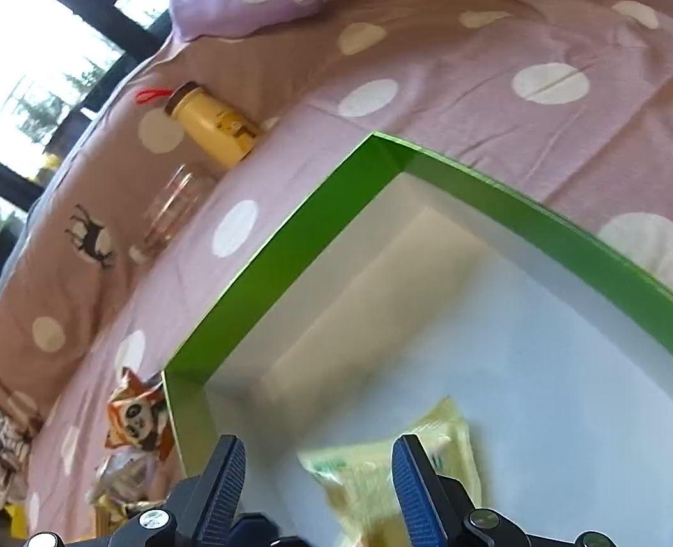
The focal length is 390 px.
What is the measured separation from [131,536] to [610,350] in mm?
191

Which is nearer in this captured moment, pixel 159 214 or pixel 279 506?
pixel 279 506

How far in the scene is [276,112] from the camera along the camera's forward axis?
0.505 meters

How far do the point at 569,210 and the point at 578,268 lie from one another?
0.286 ft

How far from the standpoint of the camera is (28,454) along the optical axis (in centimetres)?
56.5

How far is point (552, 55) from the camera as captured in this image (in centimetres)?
28.4

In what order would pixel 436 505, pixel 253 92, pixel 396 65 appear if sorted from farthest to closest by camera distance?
1. pixel 253 92
2. pixel 396 65
3. pixel 436 505

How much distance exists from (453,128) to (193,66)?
0.383 m

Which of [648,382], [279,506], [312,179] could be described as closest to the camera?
[648,382]

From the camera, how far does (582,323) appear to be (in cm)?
16.2

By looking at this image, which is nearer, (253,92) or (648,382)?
(648,382)

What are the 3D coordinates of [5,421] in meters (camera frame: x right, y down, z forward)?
(-0.714, 0.280, 0.580)

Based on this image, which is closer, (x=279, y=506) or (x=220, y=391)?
(x=279, y=506)

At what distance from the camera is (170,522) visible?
0.065 meters

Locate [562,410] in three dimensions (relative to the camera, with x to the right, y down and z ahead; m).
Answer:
(0.103, 0.057, 0.148)

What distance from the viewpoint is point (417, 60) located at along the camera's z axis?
0.385 m

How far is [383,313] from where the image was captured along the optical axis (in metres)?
0.238

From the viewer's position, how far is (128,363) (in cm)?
42.0

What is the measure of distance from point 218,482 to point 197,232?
0.413 m

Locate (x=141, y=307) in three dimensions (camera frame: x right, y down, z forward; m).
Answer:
(-0.251, 0.037, 0.465)

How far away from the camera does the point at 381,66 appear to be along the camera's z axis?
0.421 meters

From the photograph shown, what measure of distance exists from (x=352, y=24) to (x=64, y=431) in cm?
73.6

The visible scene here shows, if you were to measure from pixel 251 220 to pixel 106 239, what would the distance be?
30.3 centimetres
